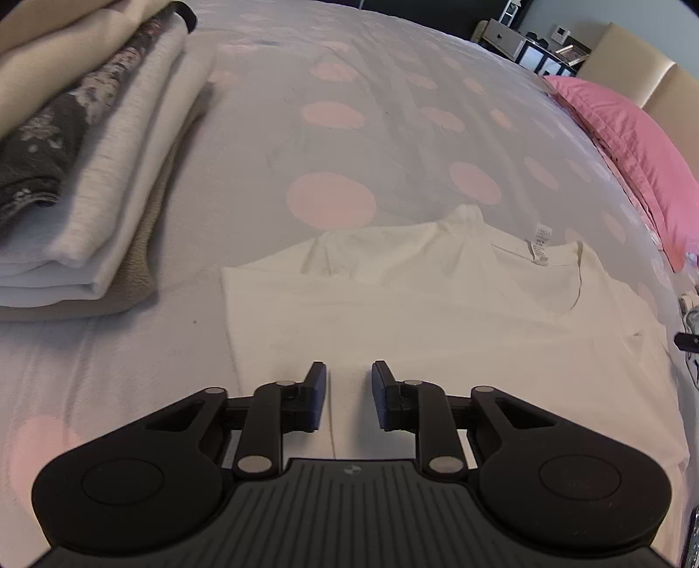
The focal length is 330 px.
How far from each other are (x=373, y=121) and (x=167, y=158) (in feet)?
0.78

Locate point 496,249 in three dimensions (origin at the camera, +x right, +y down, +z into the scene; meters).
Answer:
(0.131, -0.041, 0.275)

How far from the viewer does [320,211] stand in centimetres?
24.2

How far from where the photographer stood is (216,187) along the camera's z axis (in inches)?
8.95

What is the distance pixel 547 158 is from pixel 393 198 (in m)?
0.39

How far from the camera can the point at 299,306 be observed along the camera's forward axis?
194 mm

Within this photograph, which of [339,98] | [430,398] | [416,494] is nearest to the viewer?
[416,494]

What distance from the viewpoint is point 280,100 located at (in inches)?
12.60

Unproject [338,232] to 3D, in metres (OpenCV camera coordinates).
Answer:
(-0.009, -0.043, 0.221)

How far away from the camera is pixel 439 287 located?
23.0cm

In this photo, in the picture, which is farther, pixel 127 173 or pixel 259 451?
pixel 127 173

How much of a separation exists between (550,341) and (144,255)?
0.30 meters

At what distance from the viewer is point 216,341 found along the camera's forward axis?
0.17 m

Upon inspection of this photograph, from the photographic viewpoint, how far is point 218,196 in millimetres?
223

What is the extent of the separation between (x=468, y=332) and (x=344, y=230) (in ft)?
0.37

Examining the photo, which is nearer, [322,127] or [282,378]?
[282,378]

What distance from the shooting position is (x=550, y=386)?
214 millimetres
